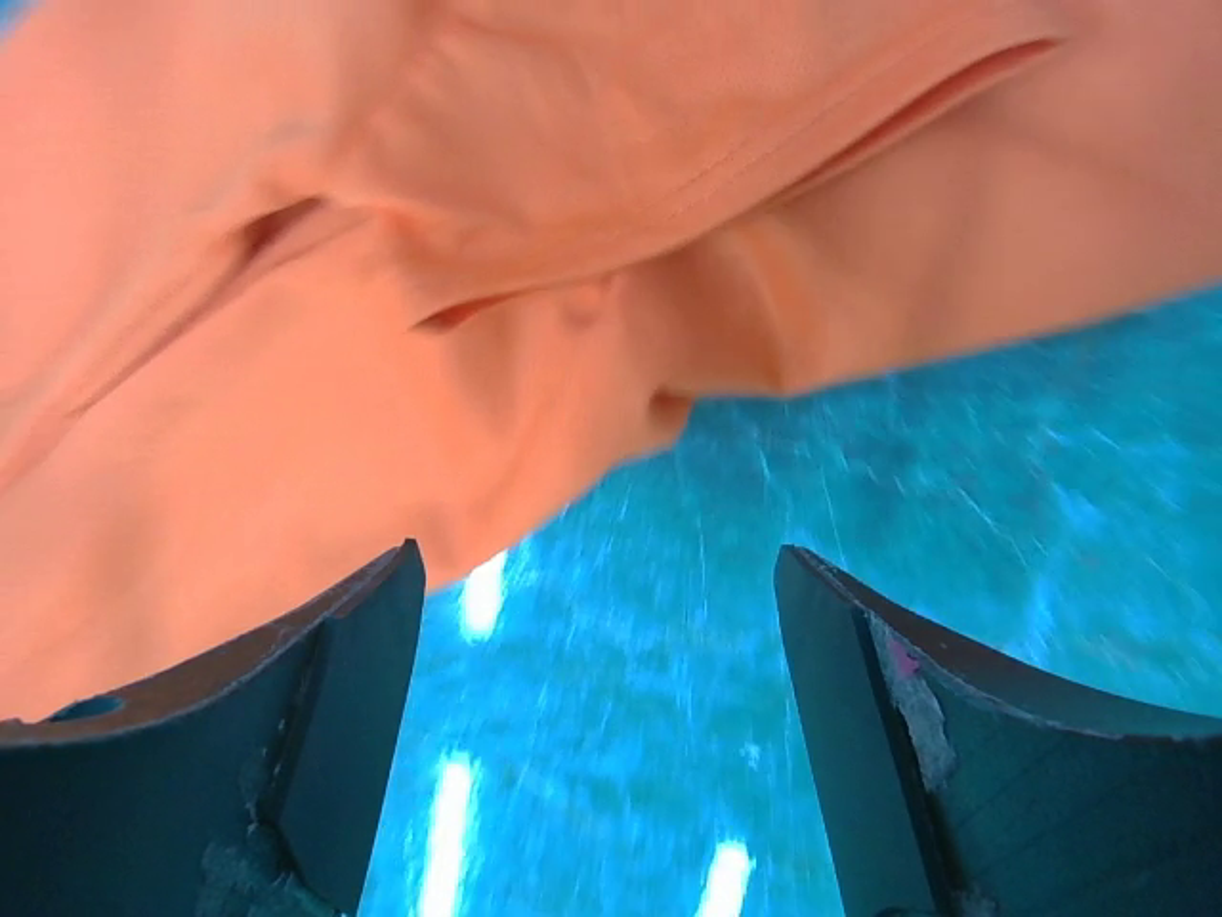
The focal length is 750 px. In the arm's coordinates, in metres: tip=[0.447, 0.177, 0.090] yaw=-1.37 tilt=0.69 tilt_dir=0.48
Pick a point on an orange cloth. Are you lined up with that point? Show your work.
Orange cloth: at (291, 329)
Where the gripper would land if lowered straight down: (656, 482)
Gap right in the image ~ -0.113 m
Gap up in the image ~ 0.045 m
Image right, in the arm's axes = (cos(yaw), sin(yaw)) = (cos(-1.37), sin(-1.37)) = (0.199, -0.980)
Image up, in the arm's axes = (-sin(yaw), cos(yaw)) = (0.980, 0.199)
Move = gap right * image right + gap up * image up = -0.113 * (0.199, -0.980) + 0.045 * (0.980, 0.199) = (0.022, 0.120) m
New position = tip + move = (0.447, 0.177) + (0.022, 0.120) = (0.469, 0.297) m
Length of the move = sqrt(0.022**2 + 0.120**2) = 0.122 m
Lined up (within 0.02 m)? 0.122 >= 0.02, so no
